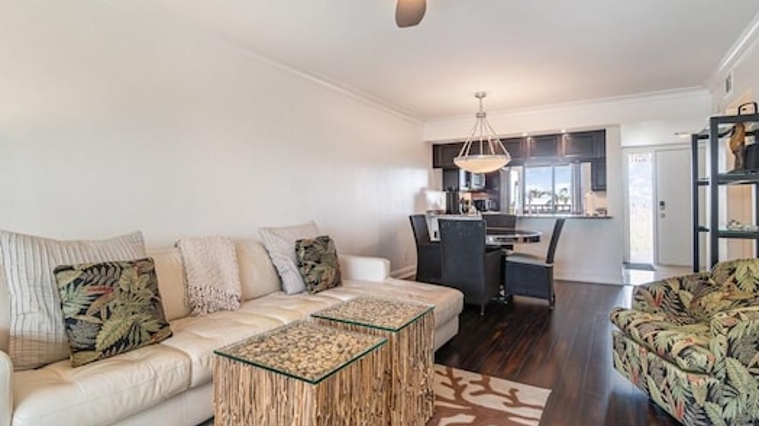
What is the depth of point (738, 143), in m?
3.062
